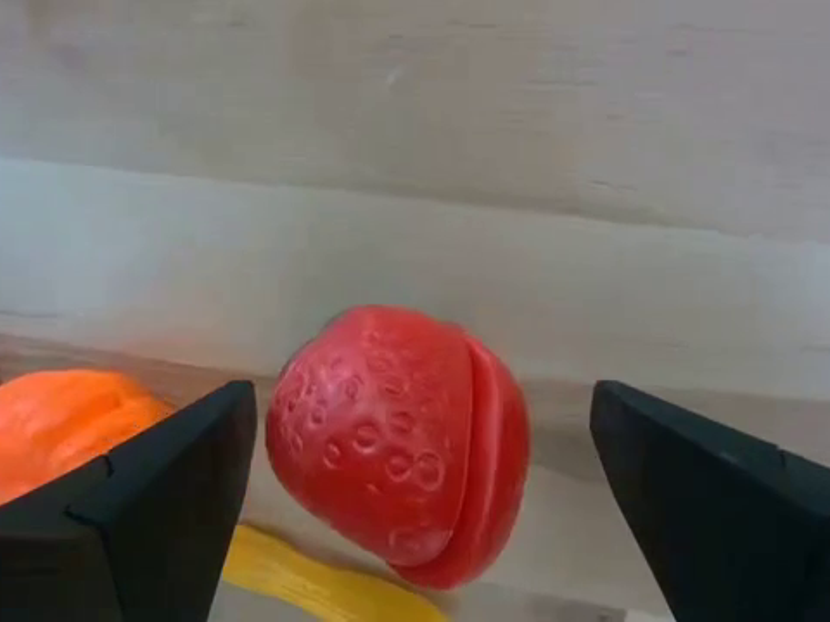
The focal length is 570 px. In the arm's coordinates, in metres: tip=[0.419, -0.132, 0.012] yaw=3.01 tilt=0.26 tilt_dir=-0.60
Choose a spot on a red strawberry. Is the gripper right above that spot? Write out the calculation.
Red strawberry: at (398, 439)
Going straight down, the gripper lands at: (442, 405)
Error right in the image ≈ -0.003 m
Error up in the image ≈ 0.004 m
Image right, in the arm's axes = (cos(yaw), sin(yaw)) = (cos(3.01), sin(3.01)) = (-0.991, 0.131)
Image up, in the arm's axes = (-sin(yaw), cos(yaw)) = (-0.131, -0.991)
Move = error right × image right + error up × image up = -0.003 × (-0.991, 0.131) + 0.004 × (-0.131, -0.991) = (0.002, -0.004) m
Target = tip + move = (0.419, -0.132) + (0.002, -0.004) = (0.421, -0.136) m
Length of the move = √(0.002² + (-0.004)²) = 0.004 m
Lined up (within 0.02 m)? 0.004 < 0.02, so yes
